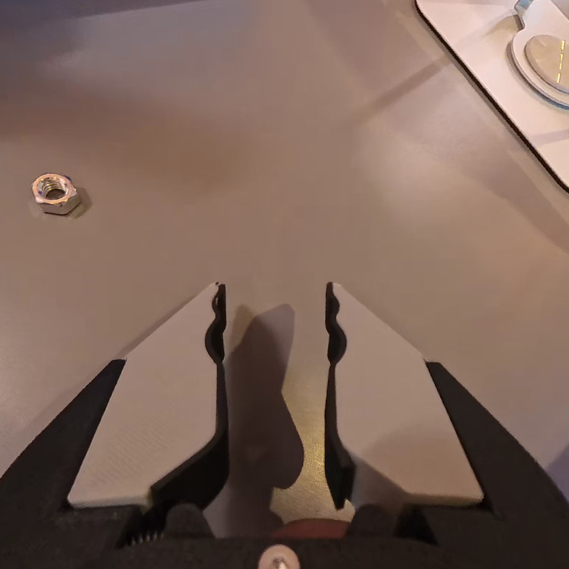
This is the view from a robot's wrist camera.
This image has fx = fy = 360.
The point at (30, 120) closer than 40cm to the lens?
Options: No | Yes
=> Yes
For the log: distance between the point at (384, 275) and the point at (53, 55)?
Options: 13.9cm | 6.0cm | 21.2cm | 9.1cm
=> 21.2cm
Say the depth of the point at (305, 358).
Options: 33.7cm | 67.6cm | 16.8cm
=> 16.8cm
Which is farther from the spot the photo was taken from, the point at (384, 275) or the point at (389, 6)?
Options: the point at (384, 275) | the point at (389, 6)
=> the point at (389, 6)
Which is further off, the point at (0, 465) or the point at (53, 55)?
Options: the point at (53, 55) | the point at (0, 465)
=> the point at (53, 55)
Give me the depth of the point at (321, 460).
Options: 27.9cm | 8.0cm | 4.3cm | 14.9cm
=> 14.9cm
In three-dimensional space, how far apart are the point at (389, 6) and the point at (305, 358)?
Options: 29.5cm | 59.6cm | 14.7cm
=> 29.5cm
